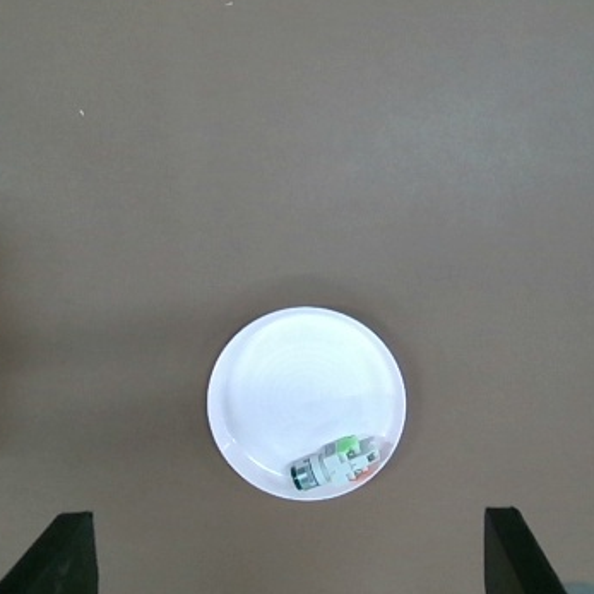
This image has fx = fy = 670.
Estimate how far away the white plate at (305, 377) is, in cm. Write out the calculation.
Physical span ≈ 18.4 cm
Edge pixels: (207, 403), (404, 403)
Span in the image = 404 - 207 = 197 px
Depth = focal length · physical span / span in the image = 670 · 18.4 / 197 = 62.6 cm
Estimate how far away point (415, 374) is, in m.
0.628
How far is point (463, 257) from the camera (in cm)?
61.7
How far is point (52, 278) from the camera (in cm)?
62.4
